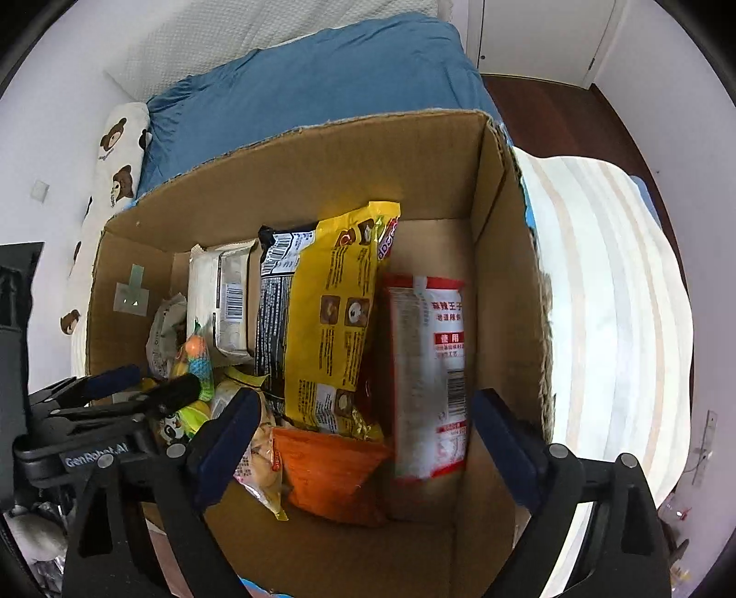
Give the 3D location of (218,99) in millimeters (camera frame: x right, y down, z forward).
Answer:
(-669, -955, 877)

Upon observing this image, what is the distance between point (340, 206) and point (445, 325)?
0.114m

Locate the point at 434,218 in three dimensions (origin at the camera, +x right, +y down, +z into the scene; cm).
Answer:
(5.3, -7.3, 21.1)

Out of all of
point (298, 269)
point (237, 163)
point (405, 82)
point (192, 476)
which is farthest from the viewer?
point (405, 82)

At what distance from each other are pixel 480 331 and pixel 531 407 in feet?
0.318

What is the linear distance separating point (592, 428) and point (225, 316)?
323mm

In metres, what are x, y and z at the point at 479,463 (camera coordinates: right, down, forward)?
(0.073, 0.099, 0.154)

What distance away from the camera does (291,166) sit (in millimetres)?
150

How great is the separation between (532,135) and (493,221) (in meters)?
1.270

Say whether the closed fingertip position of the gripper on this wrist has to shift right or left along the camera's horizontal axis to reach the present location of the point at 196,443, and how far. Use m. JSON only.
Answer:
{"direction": "left", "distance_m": 0.054}

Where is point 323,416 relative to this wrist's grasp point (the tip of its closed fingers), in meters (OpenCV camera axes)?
(-0.030, 0.034, 0.049)

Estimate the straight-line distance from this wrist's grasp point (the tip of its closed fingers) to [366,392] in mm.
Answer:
58

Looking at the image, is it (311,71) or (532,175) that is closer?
(532,175)

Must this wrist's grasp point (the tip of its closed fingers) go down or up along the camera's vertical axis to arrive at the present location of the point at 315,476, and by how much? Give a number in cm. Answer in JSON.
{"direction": "down", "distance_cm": 8.1}

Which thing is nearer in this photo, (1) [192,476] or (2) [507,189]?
(1) [192,476]

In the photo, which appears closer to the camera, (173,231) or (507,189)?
(507,189)

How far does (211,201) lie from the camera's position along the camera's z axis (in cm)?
18.2

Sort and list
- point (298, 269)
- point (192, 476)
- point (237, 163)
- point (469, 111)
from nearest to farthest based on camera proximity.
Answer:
point (192, 476)
point (469, 111)
point (237, 163)
point (298, 269)

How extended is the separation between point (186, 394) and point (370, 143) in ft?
0.651

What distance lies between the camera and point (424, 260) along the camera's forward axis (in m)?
0.211

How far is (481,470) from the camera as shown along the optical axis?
0.145 meters

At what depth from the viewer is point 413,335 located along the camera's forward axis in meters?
0.183

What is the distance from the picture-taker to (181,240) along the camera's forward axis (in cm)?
24.9

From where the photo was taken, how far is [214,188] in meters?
0.166

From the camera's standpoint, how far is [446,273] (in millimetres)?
206

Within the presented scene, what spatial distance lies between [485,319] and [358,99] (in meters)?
0.876

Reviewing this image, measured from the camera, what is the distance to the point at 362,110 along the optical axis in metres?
0.702
